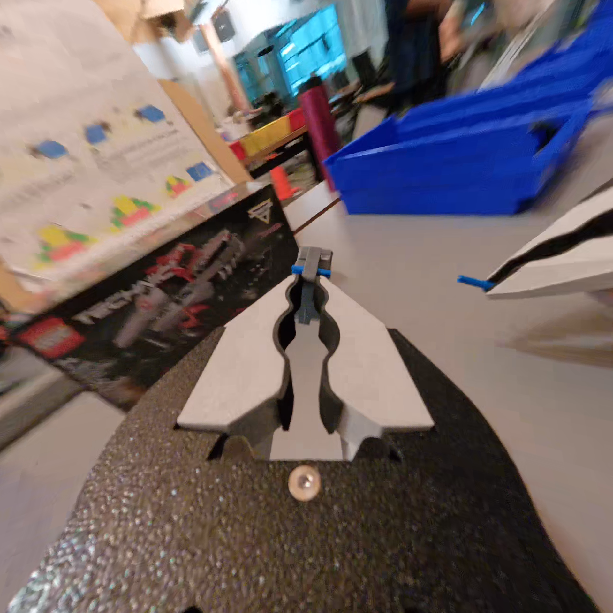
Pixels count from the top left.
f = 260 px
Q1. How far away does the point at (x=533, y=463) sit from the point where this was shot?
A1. 141 millimetres, roughly.

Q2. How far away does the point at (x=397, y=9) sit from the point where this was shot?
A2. 1480 millimetres, roughly.

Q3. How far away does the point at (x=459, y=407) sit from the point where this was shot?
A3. 69 millimetres, roughly.

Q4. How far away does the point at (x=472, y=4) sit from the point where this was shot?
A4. 2639 millimetres, roughly.

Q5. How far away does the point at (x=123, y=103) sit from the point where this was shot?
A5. 351 millimetres, roughly.

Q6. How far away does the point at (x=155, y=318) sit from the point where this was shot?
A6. 256 millimetres, roughly.

